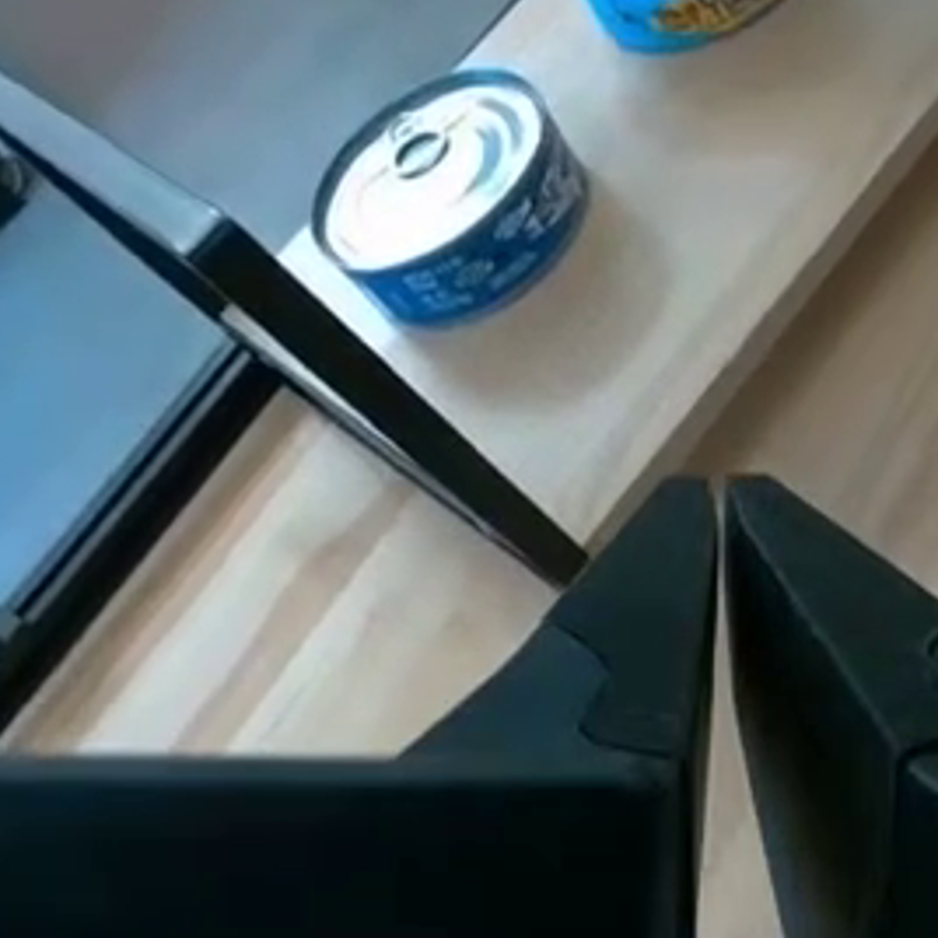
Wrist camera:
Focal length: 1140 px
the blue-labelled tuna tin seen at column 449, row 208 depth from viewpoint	35 cm.
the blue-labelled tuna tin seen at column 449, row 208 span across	8 cm.
